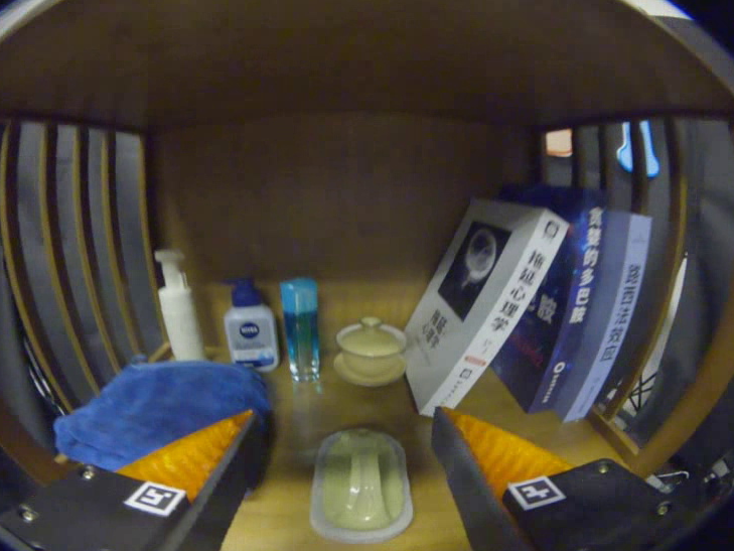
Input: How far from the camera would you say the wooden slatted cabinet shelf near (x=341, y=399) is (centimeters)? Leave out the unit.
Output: 34.2
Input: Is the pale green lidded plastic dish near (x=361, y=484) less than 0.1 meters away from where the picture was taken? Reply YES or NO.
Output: NO
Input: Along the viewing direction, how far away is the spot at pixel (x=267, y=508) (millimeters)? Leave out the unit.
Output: 186
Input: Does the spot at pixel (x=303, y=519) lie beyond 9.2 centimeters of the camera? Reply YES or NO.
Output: YES
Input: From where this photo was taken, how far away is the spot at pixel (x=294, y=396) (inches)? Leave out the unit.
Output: 13.5
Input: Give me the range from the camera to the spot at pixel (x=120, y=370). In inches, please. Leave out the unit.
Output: 11.0
